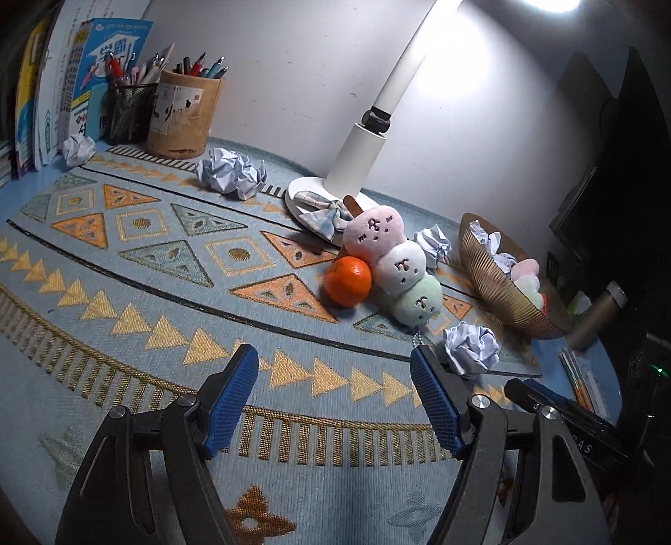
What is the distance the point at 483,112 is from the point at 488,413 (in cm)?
44.4

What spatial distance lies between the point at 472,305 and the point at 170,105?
1.585 ft

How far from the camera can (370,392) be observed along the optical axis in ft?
0.542

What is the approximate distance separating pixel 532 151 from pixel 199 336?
567mm

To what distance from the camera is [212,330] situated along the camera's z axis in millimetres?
150

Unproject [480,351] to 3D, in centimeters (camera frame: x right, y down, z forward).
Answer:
(12.7, 6.8, 19.5)

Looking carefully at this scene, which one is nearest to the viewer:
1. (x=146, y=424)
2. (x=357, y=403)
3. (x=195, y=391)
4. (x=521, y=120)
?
(x=146, y=424)

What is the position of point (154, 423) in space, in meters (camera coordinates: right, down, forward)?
(-0.059, 0.049, 0.059)

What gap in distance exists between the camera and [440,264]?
368 millimetres

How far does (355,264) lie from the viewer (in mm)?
203

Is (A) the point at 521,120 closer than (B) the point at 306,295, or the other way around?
(B) the point at 306,295

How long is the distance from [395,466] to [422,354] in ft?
0.293

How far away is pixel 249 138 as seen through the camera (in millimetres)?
356

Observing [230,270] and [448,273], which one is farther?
[448,273]

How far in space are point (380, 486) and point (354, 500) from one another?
20mm

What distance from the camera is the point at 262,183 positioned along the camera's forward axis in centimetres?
27.5

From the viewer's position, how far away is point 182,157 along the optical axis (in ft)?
0.943

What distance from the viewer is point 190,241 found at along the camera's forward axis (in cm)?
19.6

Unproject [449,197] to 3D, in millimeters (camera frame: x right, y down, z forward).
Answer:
(205, -135, 423)

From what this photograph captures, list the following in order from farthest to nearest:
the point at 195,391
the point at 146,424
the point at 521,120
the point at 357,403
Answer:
1. the point at 521,120
2. the point at 357,403
3. the point at 195,391
4. the point at 146,424

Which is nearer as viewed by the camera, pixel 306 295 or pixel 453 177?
pixel 306 295

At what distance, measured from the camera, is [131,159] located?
24.3cm

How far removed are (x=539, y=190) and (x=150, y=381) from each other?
2.091ft
